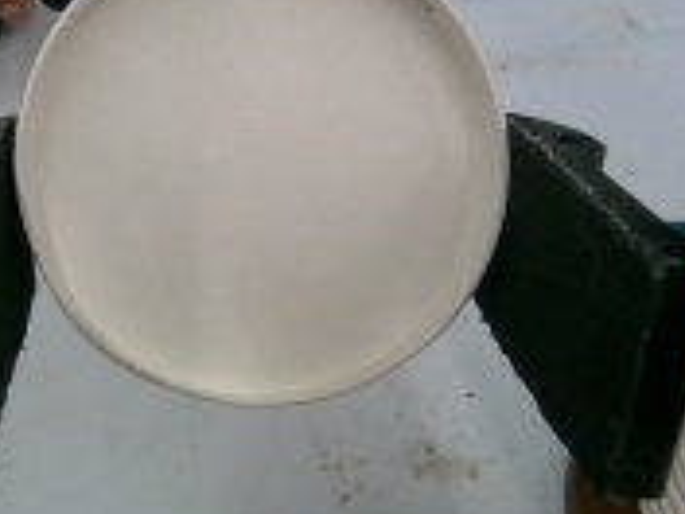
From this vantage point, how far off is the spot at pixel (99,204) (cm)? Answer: 9.5
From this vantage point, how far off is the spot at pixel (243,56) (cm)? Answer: 9.7
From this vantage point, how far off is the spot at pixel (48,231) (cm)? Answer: 9.4
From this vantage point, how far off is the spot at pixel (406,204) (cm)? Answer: 10.0
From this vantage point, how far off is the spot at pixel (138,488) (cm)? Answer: 25.1
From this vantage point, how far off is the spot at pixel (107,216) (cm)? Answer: 9.5
